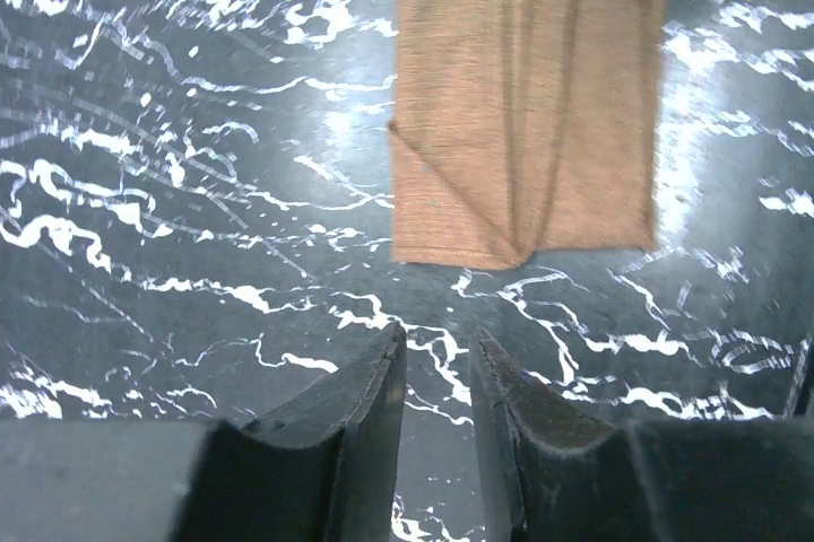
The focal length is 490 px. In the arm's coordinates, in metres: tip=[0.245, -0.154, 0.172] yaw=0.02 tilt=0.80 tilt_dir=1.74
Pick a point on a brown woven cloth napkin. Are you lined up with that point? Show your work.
Brown woven cloth napkin: pixel (524, 123)
Spot straight below the gripper: (476, 281)
Offset right in the picture ≈ 0.027 m
Offset up in the picture ≈ 0.092 m
Picture right, in the arm's axes = (cos(yaw), sin(yaw)) = (cos(0.02), sin(0.02)) = (1.000, 0.020)
Picture up, in the arm's axes = (-sin(yaw), cos(yaw)) = (-0.020, 1.000)
Move = offset right * picture right + offset up * picture up = 0.027 * (1.000, 0.020) + 0.092 * (-0.020, 1.000) = (0.025, 0.093) m
Target = tip + move = (0.245, -0.154) + (0.025, 0.093) = (0.270, -0.061) m
Length of the move = sqrt(0.025^2 + 0.093^2) = 0.096 m
Lined up (within 0.02 m)? 0.096 >= 0.02, so no
